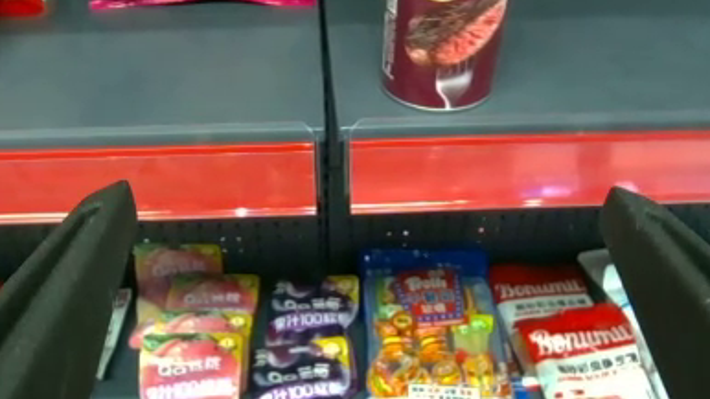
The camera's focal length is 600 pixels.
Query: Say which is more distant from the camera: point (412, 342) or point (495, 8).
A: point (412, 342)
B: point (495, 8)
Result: A: point (412, 342)
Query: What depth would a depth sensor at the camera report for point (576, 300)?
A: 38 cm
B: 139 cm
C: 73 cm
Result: C: 73 cm
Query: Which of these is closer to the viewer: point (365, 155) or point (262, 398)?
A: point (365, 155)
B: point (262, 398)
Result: A: point (365, 155)
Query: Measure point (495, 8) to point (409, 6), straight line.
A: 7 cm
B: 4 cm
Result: B: 4 cm
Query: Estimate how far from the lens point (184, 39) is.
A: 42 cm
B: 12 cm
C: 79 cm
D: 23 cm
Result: A: 42 cm
